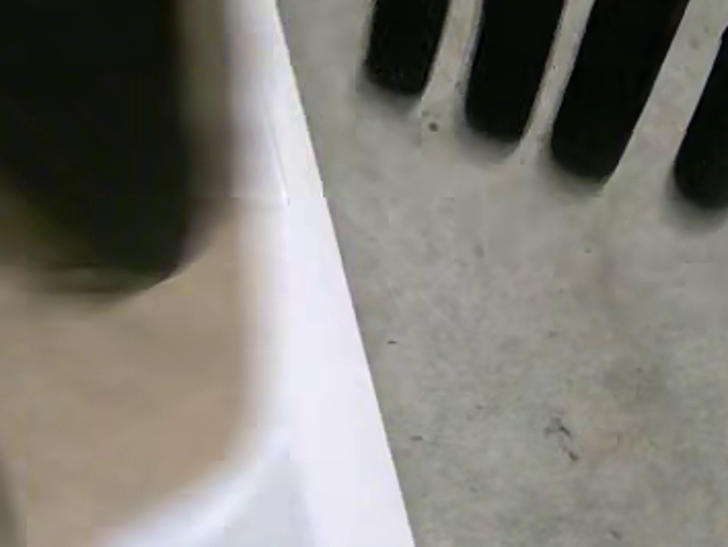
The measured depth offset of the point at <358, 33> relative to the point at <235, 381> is 0.21m.
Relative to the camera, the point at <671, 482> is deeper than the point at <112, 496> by 0.27m.
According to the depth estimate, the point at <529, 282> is 0.49m from the camera.
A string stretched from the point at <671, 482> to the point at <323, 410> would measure 0.23m.
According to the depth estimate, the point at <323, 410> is 0.40m from the camera.
